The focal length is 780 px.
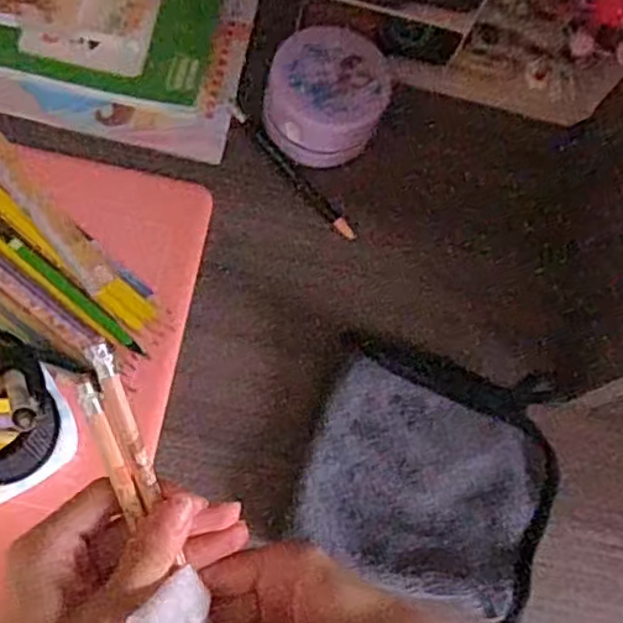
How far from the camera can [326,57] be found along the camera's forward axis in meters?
0.541

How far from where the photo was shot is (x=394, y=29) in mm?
576

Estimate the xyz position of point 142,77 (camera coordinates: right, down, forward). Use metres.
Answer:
(-0.125, -0.171, 0.566)

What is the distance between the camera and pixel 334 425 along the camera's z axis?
0.503 meters

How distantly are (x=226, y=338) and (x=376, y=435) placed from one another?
0.120 metres

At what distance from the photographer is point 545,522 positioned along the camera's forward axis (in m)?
0.510

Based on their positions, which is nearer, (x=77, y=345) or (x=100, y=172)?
(x=77, y=345)

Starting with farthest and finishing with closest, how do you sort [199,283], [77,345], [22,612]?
[199,283] → [77,345] → [22,612]

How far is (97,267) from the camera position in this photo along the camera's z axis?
0.510 meters

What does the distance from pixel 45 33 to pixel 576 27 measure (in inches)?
14.22

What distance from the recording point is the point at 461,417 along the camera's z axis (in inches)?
20.53

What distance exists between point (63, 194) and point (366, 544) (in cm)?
31.0

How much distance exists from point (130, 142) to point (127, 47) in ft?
0.227

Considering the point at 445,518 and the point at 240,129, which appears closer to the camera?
the point at 445,518

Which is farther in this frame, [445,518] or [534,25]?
[534,25]

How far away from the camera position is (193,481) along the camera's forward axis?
0.488 m

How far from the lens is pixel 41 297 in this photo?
1.600ft

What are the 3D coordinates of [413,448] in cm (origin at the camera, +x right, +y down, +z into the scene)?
(6.4, 8.9, 50.7)

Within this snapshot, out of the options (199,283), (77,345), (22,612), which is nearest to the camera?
(22,612)

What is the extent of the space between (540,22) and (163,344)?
323 millimetres

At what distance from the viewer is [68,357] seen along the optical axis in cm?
47.7

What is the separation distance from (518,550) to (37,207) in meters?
0.385

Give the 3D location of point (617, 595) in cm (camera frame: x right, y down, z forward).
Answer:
(19.4, 18.3, 51.7)
